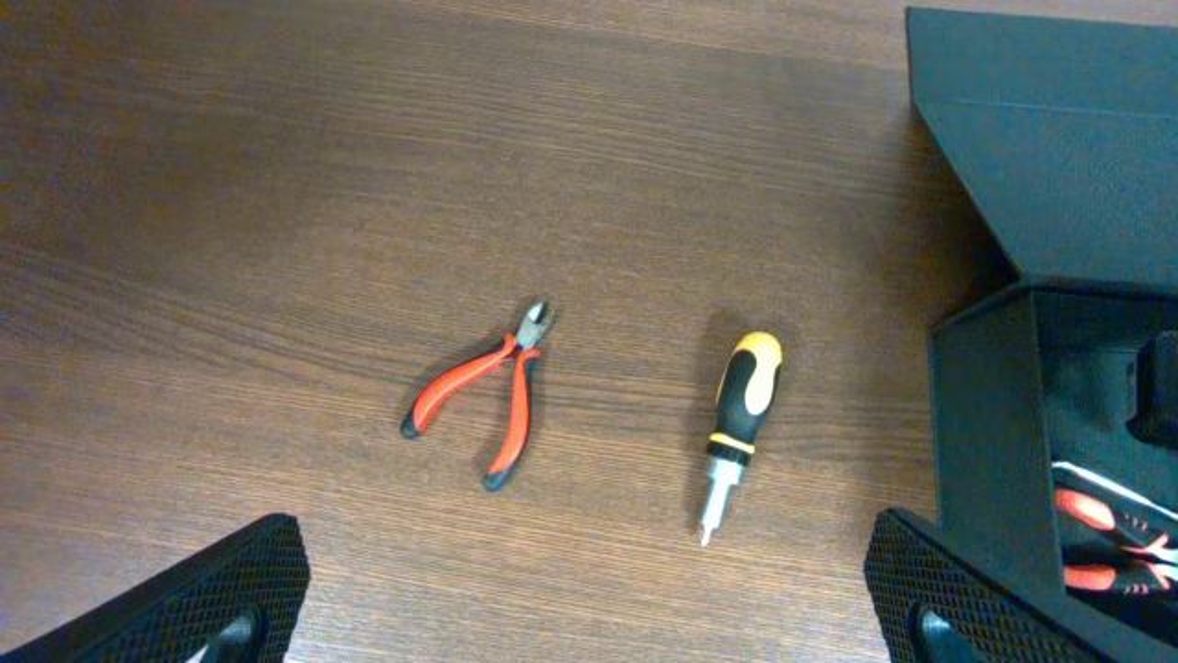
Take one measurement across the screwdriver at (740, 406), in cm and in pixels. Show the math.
Real span ≈ 11.1 cm
Endpoints: (701, 528), (765, 334)
Span in pixels = √((765 − 701)² + (528 − 334)²) = 204 px
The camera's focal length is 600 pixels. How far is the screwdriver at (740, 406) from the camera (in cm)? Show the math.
Depth = focal length × real span / span in pixels = 600 × 11.1 / 204 = 32.6 cm
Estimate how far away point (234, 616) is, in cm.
7.7
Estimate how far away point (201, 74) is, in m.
0.408
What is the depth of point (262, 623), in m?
0.084
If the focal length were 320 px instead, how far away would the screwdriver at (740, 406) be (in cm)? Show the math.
Depth = focal length × real span / span in pixels = 320 × 11.1 / 204 = 17.4 cm
